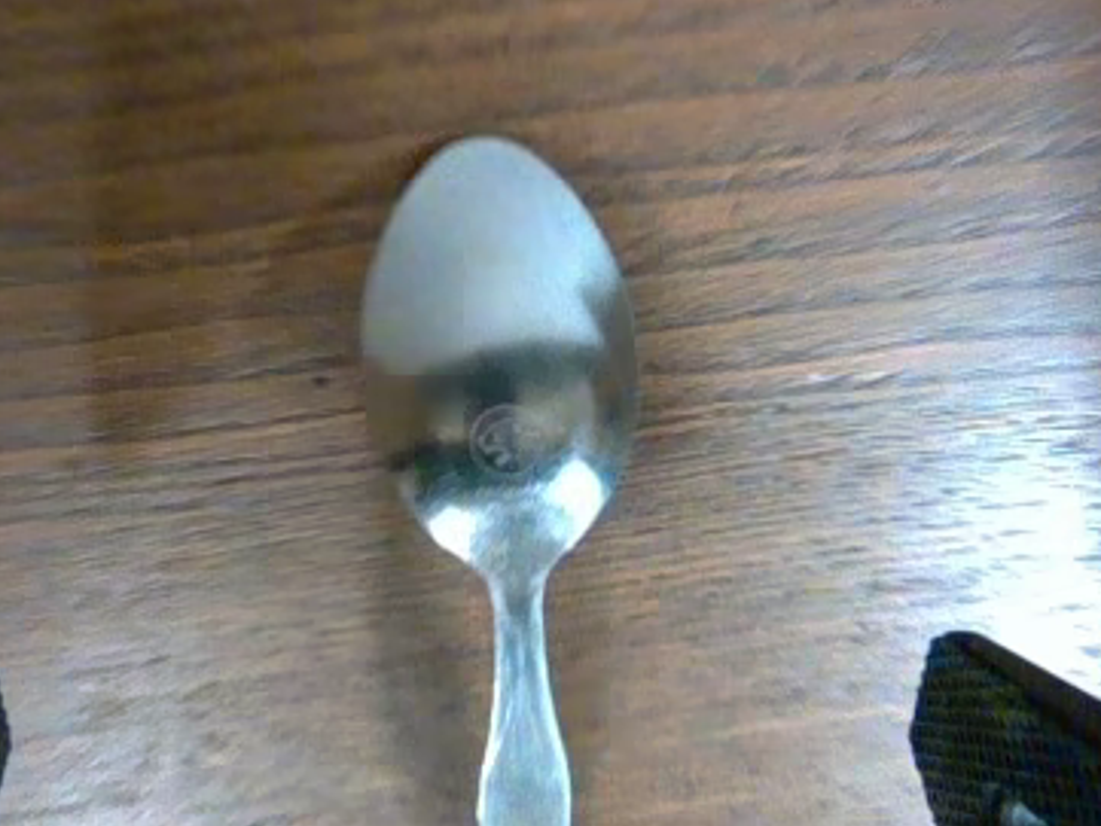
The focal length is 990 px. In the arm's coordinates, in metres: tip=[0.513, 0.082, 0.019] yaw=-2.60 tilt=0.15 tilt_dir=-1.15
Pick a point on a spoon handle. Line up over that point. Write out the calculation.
Spoon handle: pixel (529, 781)
Spot straight below the gripper: (454, 565)
Gap right in the picture ~ 0.009 m
Gap up in the picture ~ -0.025 m
Picture right, in the arm's axes = (cos(yaw), sin(yaw)) = (cos(-2.60), sin(-2.60)) = (-0.857, -0.516)
Picture up, in the arm's axes = (-sin(yaw), cos(yaw)) = (0.516, -0.857)
Move = gap right * picture right + gap up * picture up = 0.009 * (-0.857, -0.516) + (-0.025) * (0.516, -0.857) = (-0.021, 0.017) m
Target = tip + move = (0.513, 0.082) + (-0.021, 0.017) = (0.492, 0.099) m
Distance to move = sqrt((-0.021)**2 + 0.017**2) = 0.027 m
Already lined up (within 0.02 m)? 0.027 >= 0.02, so no
